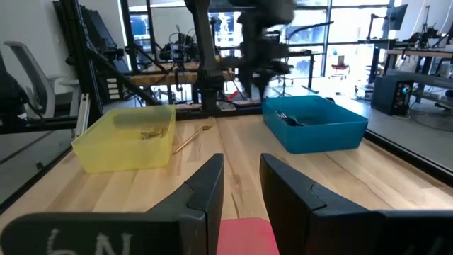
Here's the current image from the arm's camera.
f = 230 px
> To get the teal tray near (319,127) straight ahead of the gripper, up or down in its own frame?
down
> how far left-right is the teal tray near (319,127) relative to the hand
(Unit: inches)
right 7.3 inches
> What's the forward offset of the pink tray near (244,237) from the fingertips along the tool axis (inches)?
5.1 inches
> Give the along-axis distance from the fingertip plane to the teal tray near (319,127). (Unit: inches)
14.0 inches
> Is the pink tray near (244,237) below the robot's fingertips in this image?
yes
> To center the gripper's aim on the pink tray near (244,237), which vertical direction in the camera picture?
down
